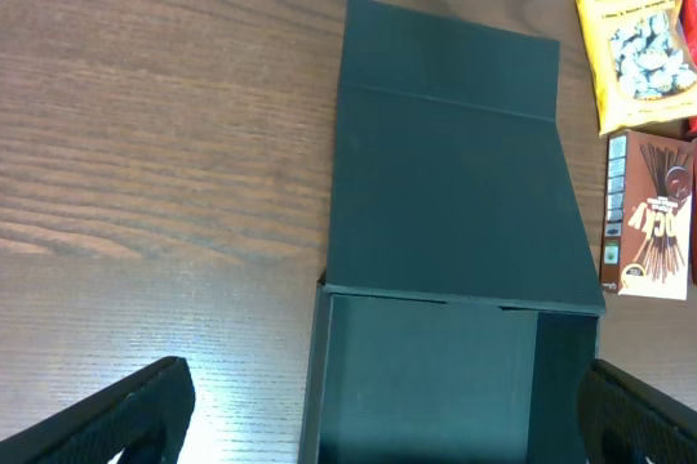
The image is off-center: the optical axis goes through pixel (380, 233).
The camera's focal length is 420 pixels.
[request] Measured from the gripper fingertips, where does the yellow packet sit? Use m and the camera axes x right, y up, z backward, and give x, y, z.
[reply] [0.248, 0.172, -0.286]
